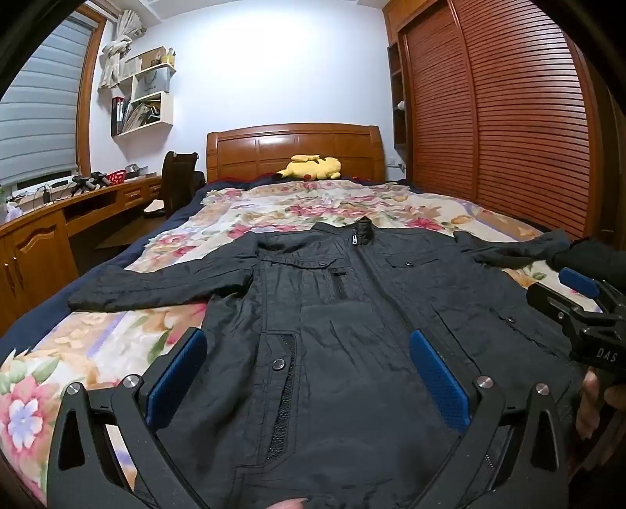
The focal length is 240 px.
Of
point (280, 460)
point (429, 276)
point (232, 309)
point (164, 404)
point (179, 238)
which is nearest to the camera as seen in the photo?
point (164, 404)

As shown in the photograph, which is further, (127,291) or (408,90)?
(408,90)

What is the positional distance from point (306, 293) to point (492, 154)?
108.0 cm

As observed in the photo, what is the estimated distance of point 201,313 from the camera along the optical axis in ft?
1.054

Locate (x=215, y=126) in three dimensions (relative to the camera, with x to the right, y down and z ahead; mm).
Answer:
(-717, -1077, 1587)

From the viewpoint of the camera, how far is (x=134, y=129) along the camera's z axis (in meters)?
1.317

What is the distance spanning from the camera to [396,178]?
188.2 cm

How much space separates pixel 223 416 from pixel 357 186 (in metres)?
1.485

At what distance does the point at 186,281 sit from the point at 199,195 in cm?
117.0

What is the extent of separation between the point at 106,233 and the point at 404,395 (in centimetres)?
153.9

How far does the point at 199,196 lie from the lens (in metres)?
1.345

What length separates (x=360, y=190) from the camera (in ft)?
4.403

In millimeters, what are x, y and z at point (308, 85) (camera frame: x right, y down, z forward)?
(10, -1411, 1543)

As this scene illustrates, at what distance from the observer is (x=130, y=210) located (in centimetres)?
125.7

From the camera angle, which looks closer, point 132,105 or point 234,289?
point 234,289

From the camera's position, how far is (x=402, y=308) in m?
0.292

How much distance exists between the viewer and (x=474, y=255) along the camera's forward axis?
42.5 centimetres
